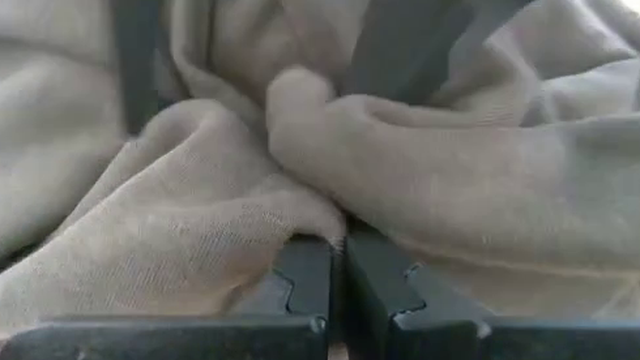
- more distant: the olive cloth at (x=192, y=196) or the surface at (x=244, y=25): the surface at (x=244, y=25)
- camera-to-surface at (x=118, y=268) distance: 9.5cm
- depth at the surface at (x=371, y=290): 6.9cm
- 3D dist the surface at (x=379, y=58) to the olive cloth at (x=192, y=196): 5.9cm
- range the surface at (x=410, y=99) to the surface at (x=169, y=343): 9.3cm
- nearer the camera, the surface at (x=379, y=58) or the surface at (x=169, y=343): the surface at (x=169, y=343)
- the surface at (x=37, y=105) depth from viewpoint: 12.7cm
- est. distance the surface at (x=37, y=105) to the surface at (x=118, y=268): 7.0cm
